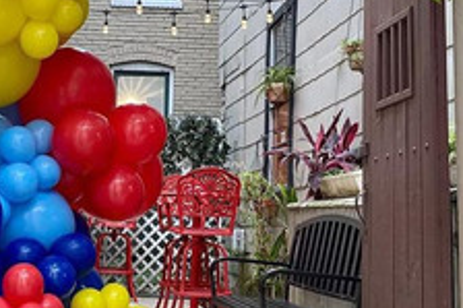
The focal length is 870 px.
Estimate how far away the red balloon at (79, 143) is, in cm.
271.5
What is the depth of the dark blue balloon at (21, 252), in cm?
250.0
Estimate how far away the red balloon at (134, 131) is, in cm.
285.9
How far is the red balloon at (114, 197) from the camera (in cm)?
280.9
